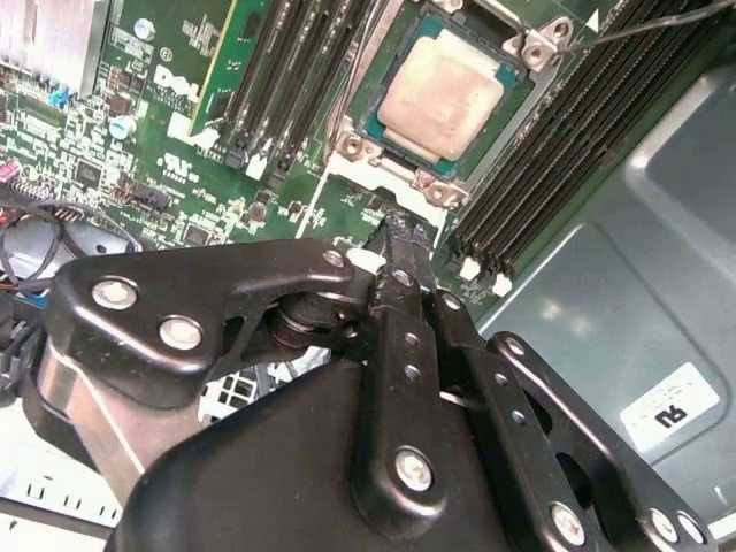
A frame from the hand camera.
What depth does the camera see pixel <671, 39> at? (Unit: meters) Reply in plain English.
The estimated depth of pixel <671, 39> from the camera is 0.182 meters.
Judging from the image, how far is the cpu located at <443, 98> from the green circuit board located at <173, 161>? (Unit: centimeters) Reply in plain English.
The segment joining the cpu located at <443, 98> and the green circuit board located at <173, 161> has a length of 13.0 centimeters.
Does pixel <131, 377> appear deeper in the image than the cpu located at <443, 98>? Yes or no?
No
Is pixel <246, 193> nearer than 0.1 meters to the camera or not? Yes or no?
No
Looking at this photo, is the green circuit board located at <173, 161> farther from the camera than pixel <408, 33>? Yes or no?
Yes
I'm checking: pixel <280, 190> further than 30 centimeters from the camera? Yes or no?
No
